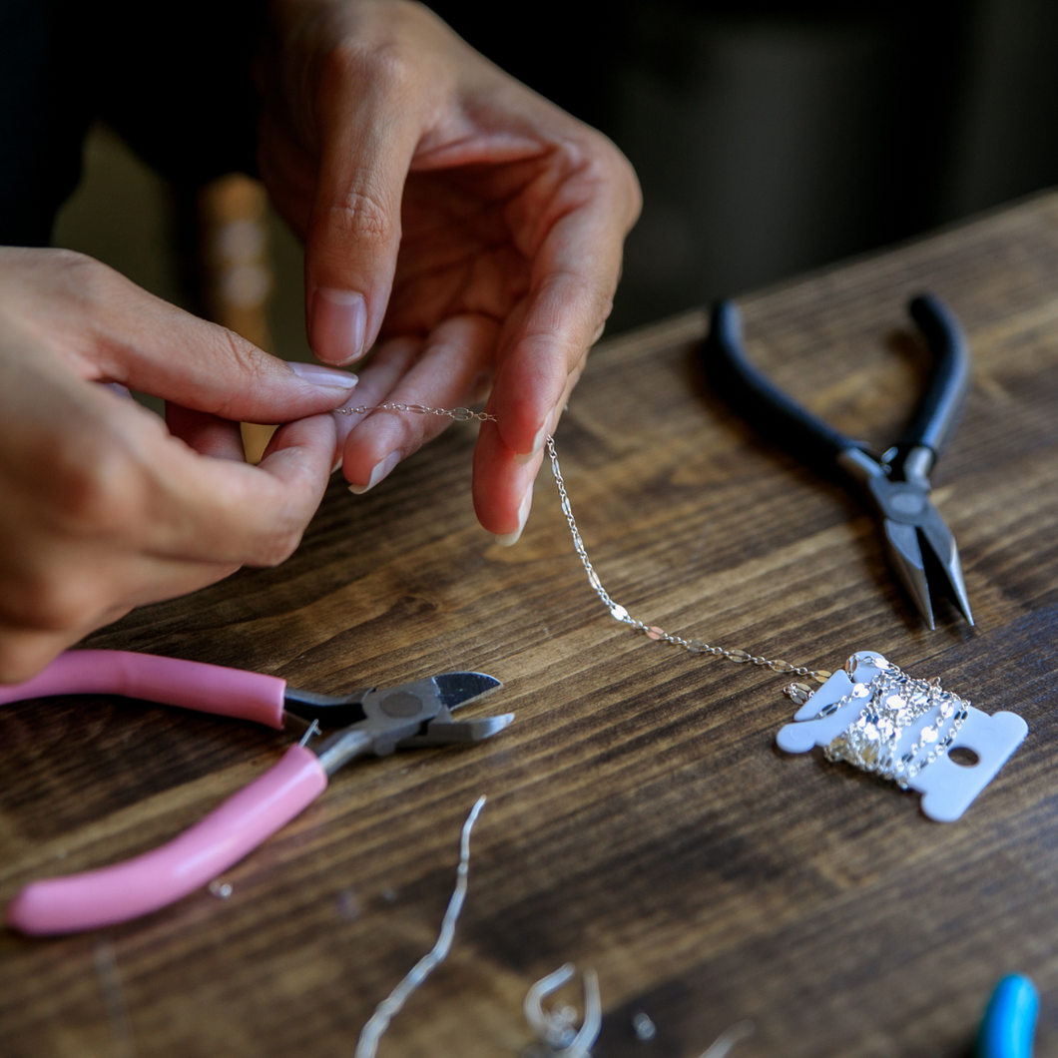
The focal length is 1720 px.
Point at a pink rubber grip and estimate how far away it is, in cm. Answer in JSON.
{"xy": [173, 857], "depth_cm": 33.1}
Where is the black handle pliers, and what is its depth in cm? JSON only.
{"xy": [853, 459], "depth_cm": 44.0}
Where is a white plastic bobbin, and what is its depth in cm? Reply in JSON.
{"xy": [934, 776], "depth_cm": 35.9}
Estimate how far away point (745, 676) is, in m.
0.39
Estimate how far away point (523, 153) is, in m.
0.47
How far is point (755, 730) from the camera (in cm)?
37.1
